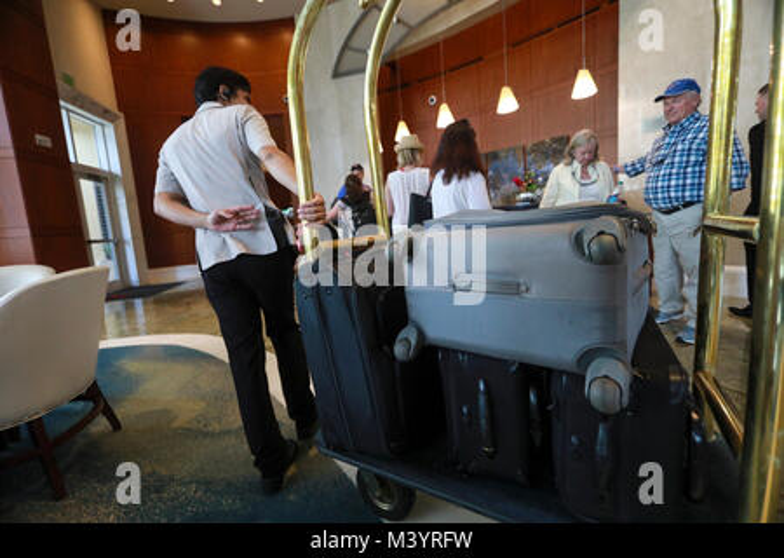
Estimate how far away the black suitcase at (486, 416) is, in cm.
85.1
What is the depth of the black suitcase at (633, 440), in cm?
70.8
